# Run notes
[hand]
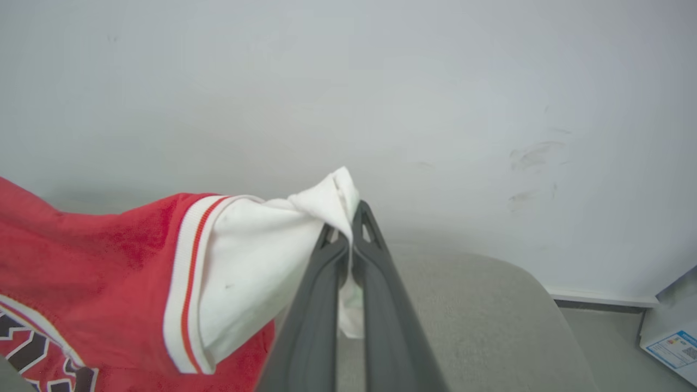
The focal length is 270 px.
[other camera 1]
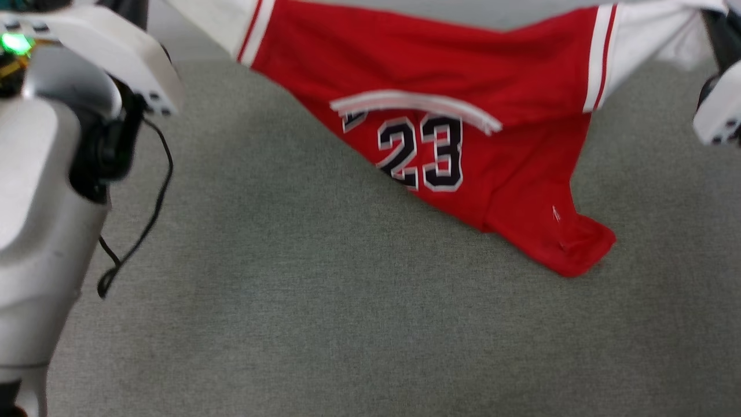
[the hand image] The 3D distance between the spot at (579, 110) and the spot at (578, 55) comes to 8.9 centimeters.
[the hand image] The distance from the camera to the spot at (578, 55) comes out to 37.0 centimeters.
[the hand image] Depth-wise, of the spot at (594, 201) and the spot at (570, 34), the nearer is the spot at (570, 34).
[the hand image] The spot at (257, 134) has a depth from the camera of 49.8 centimeters.
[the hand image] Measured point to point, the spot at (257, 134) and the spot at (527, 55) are 45.6 centimeters apart.
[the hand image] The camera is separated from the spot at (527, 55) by 37.9 centimeters.
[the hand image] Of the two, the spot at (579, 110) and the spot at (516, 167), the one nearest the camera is the spot at (579, 110).
